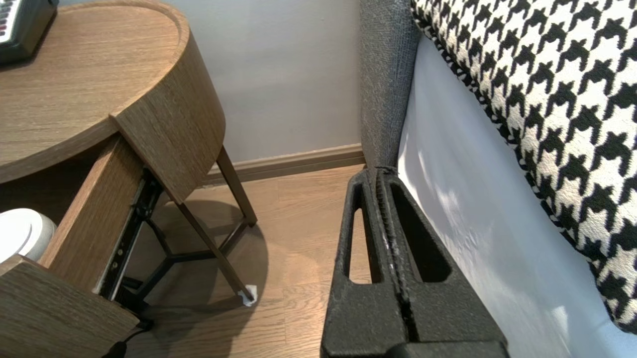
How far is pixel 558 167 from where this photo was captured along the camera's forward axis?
165mm

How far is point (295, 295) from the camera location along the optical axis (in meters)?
0.78

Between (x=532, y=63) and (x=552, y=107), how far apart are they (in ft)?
0.10

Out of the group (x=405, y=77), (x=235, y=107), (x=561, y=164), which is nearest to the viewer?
(x=561, y=164)

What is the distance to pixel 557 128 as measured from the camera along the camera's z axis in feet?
0.54

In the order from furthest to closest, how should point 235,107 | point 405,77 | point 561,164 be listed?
point 235,107 → point 405,77 → point 561,164

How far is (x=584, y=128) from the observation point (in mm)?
155

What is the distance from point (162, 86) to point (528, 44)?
0.31 meters

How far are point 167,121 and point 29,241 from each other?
0.17 m

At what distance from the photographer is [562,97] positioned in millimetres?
162

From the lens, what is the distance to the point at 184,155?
37.9cm

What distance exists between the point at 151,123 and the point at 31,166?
0.369 ft

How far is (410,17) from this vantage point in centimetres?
31.8

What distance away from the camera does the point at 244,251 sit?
868mm

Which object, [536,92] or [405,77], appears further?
[405,77]

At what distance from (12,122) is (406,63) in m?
0.42

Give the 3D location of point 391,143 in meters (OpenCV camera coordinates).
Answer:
(0.121, -0.060, 0.518)

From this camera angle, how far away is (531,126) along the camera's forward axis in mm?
178

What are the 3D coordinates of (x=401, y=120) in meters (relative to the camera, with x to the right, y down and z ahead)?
(0.120, -0.087, 0.453)

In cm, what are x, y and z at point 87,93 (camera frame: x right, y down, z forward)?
(-24.0, -9.0, 32.4)

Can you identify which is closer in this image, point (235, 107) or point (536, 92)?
point (536, 92)

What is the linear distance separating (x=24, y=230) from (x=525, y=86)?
0.42m

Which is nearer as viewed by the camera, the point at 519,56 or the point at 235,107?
the point at 519,56
